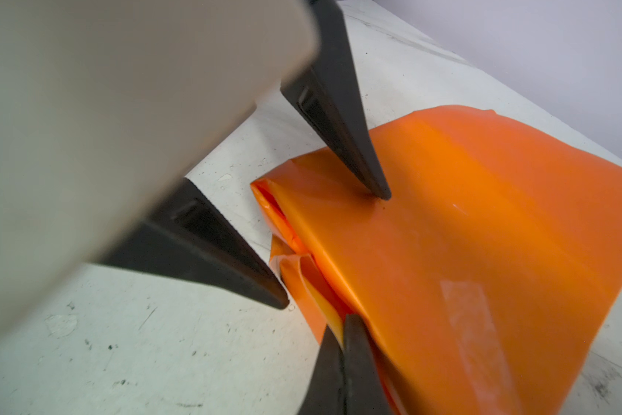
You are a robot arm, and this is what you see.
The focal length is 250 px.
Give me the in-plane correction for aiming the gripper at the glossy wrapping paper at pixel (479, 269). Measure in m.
Right 0.063 m / up 0.005 m
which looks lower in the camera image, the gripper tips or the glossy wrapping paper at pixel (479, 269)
The gripper tips
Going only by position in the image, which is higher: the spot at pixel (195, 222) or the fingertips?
The spot at pixel (195, 222)
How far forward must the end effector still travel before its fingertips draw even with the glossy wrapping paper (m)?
Approximately 0.025 m
